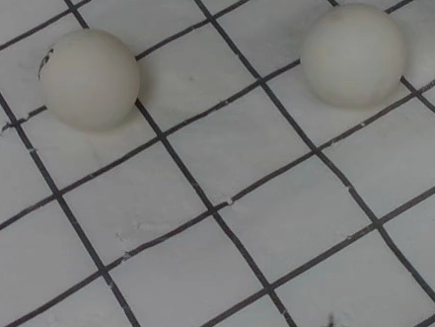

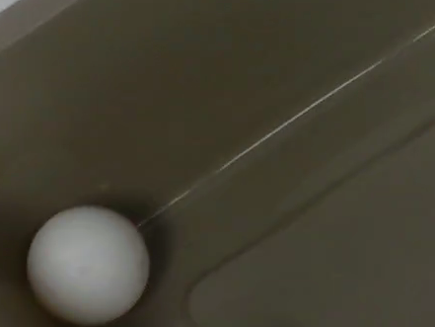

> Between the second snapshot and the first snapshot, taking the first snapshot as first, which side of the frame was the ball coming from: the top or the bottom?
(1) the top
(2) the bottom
(1)
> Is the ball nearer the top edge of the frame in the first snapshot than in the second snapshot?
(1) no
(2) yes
(2)
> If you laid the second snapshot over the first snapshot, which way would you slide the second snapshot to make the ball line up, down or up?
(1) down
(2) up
(2)
